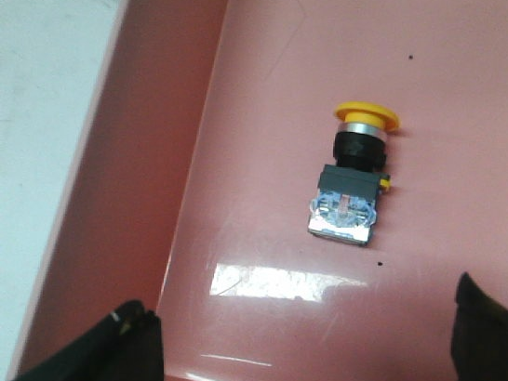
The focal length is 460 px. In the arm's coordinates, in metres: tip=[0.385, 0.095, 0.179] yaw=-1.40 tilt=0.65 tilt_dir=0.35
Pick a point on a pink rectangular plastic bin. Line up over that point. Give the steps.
Pink rectangular plastic bin: at (300, 335)
Where the gripper would land: (341, 335)
Error right in the image ≈ -0.023 m
Error up in the image ≈ 0.001 m
Image right, in the arm's axes = (cos(yaw), sin(yaw)) = (cos(-1.40), sin(-1.40)) = (0.170, -0.985)
Image up, in the arm's axes = (-sin(yaw), cos(yaw)) = (0.985, 0.170)
Move = error right × image right + error up × image up = -0.023 × (0.170, -0.985) + 0.001 × (0.985, 0.170) = (-0.003, 0.023) m
New position = tip + move = (0.385, 0.095) + (-0.003, 0.023) = (0.382, 0.118) m
Distance to move = √((-0.003)² + 0.023²) = 0.023 m
Already lined up (within 0.02 m)? 0.023 ≥ 0.02, so no
